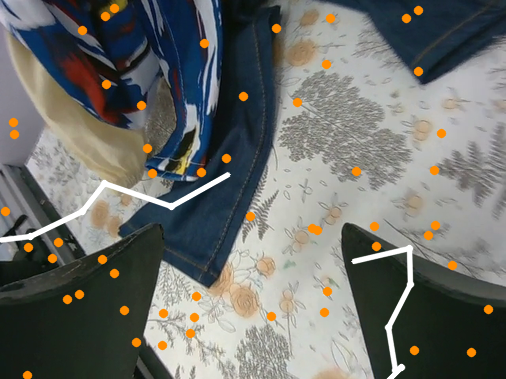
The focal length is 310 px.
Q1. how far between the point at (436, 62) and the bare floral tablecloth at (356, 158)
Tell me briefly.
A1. About 93 millimetres, straight-line.

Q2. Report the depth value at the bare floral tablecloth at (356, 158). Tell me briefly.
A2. 261 millimetres from the camera.

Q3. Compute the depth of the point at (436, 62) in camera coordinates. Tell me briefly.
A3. 237 millimetres or so.

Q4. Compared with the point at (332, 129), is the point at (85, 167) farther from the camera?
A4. Yes

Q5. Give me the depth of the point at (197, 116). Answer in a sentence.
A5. Its depth is about 315 millimetres.

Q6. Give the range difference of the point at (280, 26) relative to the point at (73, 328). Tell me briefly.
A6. Approximately 253 millimetres.

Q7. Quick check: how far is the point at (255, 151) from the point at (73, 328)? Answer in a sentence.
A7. They're about 245 millimetres apart.

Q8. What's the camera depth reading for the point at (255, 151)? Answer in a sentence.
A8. That's 306 millimetres.

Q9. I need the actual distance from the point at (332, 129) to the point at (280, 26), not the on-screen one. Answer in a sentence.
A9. My estimate is 138 millimetres.

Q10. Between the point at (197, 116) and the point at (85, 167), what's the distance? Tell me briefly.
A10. ~251 millimetres

